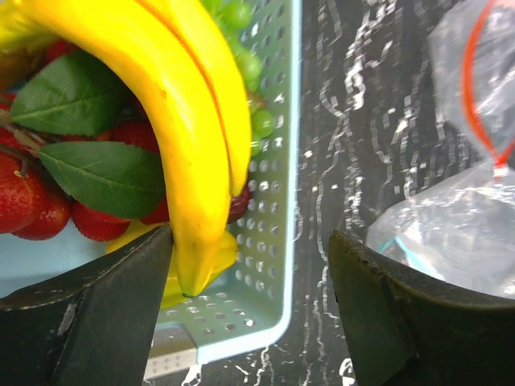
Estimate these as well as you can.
<question>Along the gripper's forward direction, how far do the fingertips have left to the fruit seen at (x=22, y=193)?</question>
<answer>~1.6 cm</answer>
<question>how much do we shift the wrist sideways to center the fingers on the fruit seen at (x=22, y=193)</question>
<answer>11.0 cm left</answer>
<question>Tell the distance of the fingers tips to the yellow fake food seen at (x=166, y=48).</question>
<answer>~8.6 cm</answer>
